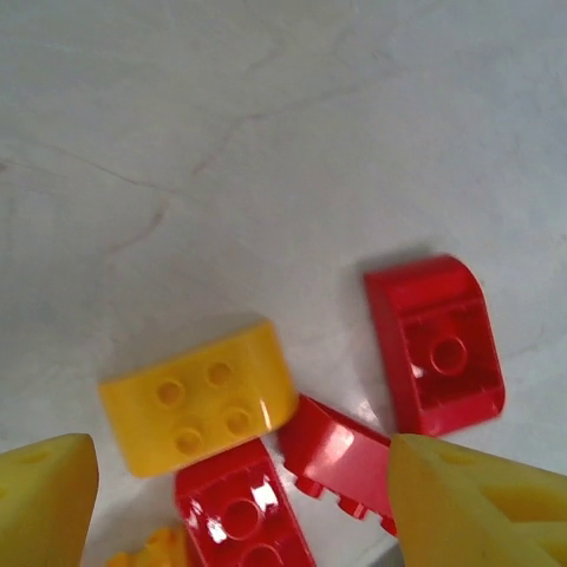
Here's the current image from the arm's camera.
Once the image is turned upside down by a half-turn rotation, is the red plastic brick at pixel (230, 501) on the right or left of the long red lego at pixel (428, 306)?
Right
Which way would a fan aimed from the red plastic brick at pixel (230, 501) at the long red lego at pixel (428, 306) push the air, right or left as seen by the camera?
Right
